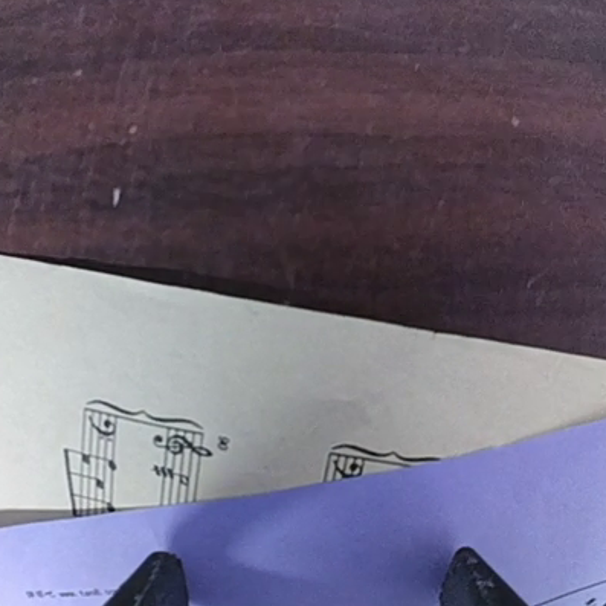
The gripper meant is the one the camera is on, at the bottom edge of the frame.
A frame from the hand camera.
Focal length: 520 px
You point straight at the lilac sheet-music page located at (449, 535) after moving 0.027 m right and 0.007 m up.
Viewed through the wrist-mounted camera, the pale yellow sheet-music page located at (115, 351) is displaced vertically from the gripper's boresight by 0.041 m up.
The approach-axis offset between the TCP and the pale yellow sheet-music page located at (115, 351) is 0.019 m.
To grasp the pale yellow sheet-music page located at (115, 351), the jaws have to slide left.
